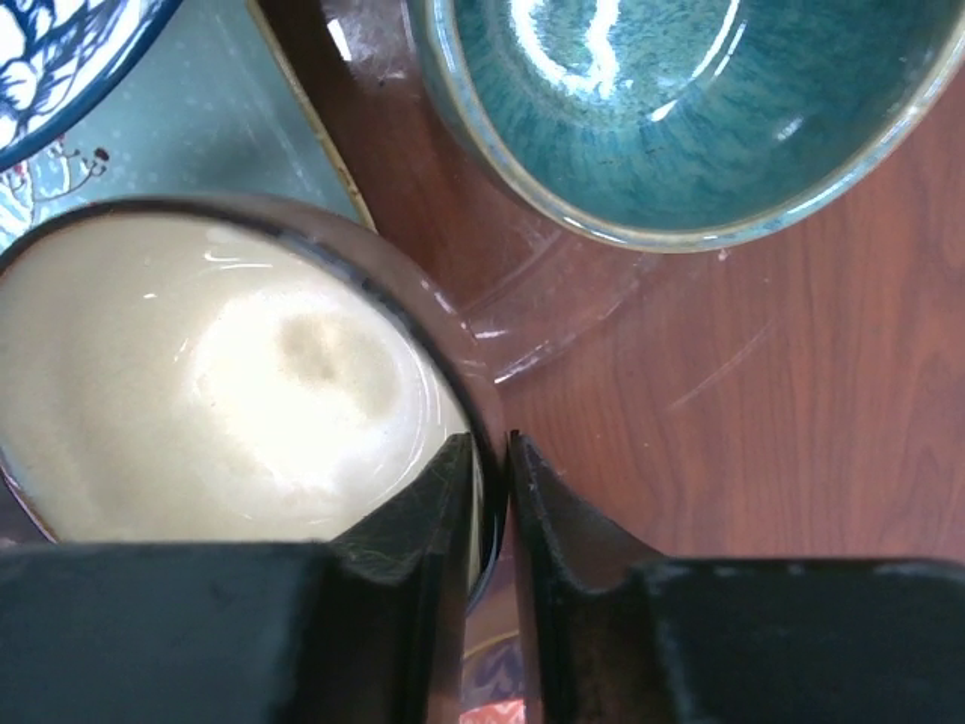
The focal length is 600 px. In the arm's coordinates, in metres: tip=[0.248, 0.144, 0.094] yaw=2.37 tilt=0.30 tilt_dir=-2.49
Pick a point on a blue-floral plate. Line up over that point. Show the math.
Blue-floral plate: pixel (68, 52)
Spot straight below the gripper: (488, 442)
Error right in the picture: about -0.067 m
Error up in the picture: about 0.089 m
Picture right, in the arm's axes = (cos(yaw), sin(yaw)) = (cos(2.37), sin(2.37)) = (-0.717, 0.697)
Picture up, in the arm's axes = (-sin(yaw), cos(yaw)) = (-0.697, -0.717)
Move = error right * picture right + error up * picture up = -0.067 * (-0.717, 0.697) + 0.089 * (-0.697, -0.717) = (-0.014, -0.111) m
Goal = tip + move = (0.248, 0.144) + (-0.014, -0.111) = (0.234, 0.033) m
Length of the move = sqrt((-0.014)^2 + (-0.111)^2) = 0.112 m
Lined up before the move (within 0.02 m)? 0.112 >= 0.02, so no
